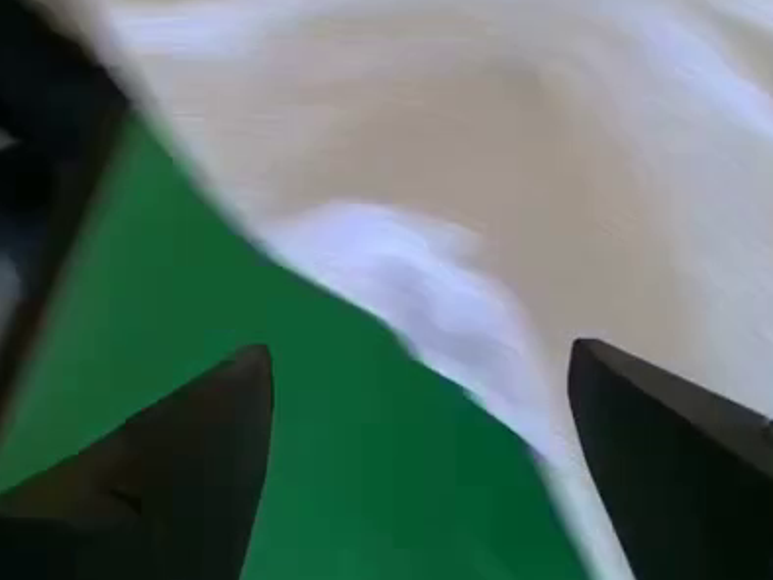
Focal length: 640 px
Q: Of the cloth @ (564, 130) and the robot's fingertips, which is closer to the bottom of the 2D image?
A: the robot's fingertips
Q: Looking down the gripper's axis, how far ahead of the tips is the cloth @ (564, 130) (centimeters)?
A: 13.3 centimeters
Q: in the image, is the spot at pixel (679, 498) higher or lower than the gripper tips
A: lower
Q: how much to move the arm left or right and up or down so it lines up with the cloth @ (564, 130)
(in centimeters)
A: 6.1 centimeters to the right / 2.5 centimeters up
